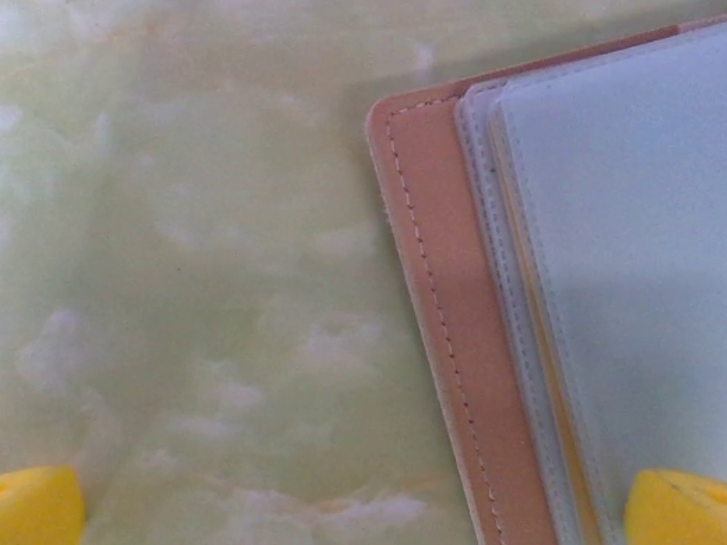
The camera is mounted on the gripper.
camera range to the point at [16, 538]:
7 cm.
the point at [450, 368] / the point at [62, 398] distance:
7 cm.
larger camera distance the point at [452, 456] or the point at [2, 544]:
The point at [452, 456].
the point at [325, 105] / the point at [182, 355] distance:
5 cm.
spatial distance the point at [16, 538] to the point at [452, 456]:
7 cm.
the point at [182, 355] depth (from camera):
10 cm.
depth to the point at [62, 398]:
9 cm.
